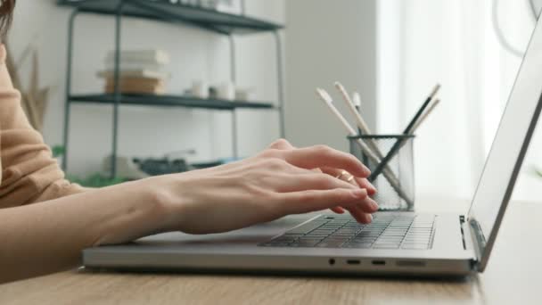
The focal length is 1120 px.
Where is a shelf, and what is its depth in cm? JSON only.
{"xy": [170, 101], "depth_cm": 325.6}
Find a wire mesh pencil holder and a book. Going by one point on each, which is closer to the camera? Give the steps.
Wire mesh pencil holder: pixel (393, 169), depth ≈ 163.5 cm
Book: pixel (135, 74), depth ≈ 309.9 cm
Compare the depths: 163.5 < 309.9
Closer to the camera: wire mesh pencil holder
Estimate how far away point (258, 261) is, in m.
1.09
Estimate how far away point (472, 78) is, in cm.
382.8
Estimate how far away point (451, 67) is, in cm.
391.7
